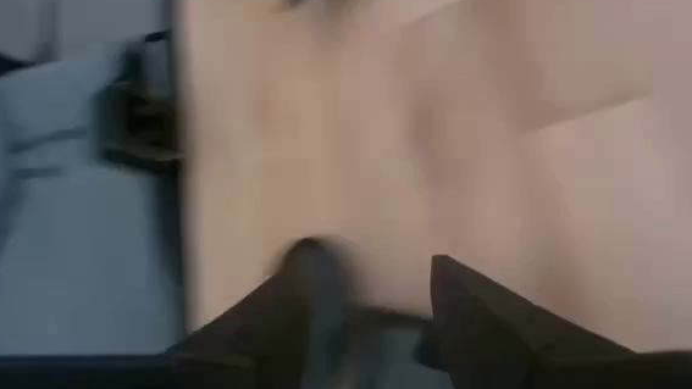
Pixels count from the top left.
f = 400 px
Q: camera distance: the spot at pixel (280, 65) less than the spot at pixel (289, 282)?
A: No
Q: Tell me which of the spot at pixel (234, 89) and the spot at pixel (647, 222) is more distant from the lens.
A: spot at pixel (234, 89)
Q: the spot at pixel (15, 85) further from lens than the spot at pixel (353, 131)
A: Yes
Q: What's the depth to the spot at pixel (112, 149)? Report lengths in centimeters. Round it. Just the number.
A: 22
Q: Measure the spot at pixel (112, 149) to the spot at pixel (280, 65), straight line. Report lengths in centimeters. Round it. Just the number.
A: 11
